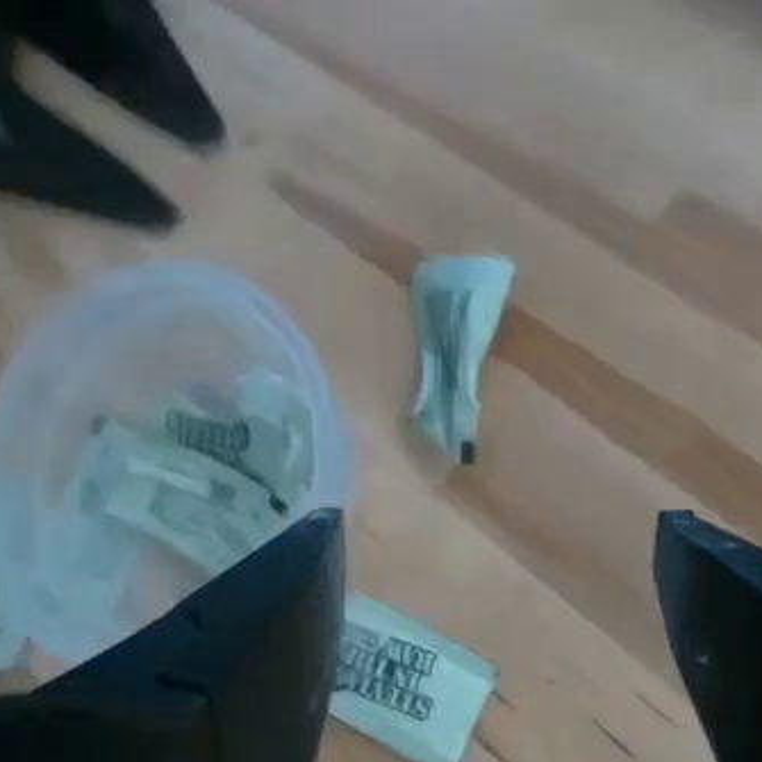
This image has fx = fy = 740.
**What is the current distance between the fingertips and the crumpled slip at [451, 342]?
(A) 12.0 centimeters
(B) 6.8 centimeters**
(A)

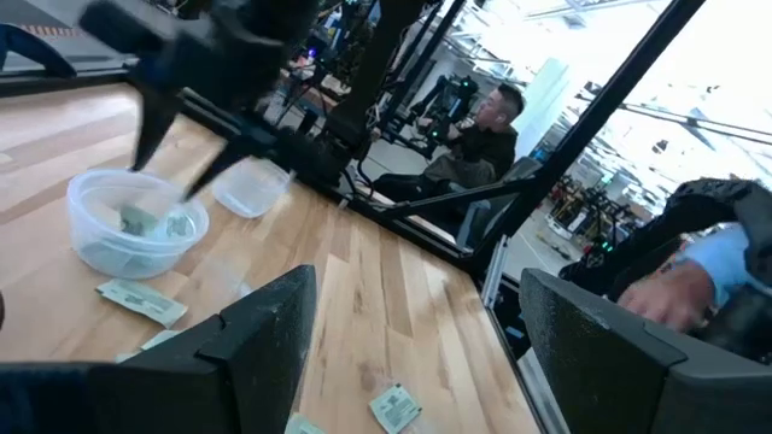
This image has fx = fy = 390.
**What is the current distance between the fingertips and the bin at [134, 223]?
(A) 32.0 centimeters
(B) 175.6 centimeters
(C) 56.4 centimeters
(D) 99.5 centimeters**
(A)

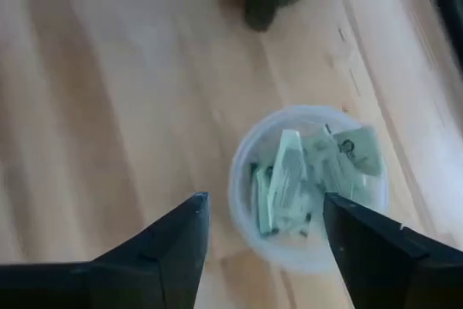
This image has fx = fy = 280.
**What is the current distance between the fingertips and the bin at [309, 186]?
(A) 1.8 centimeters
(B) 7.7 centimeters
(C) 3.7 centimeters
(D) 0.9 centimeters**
(B)

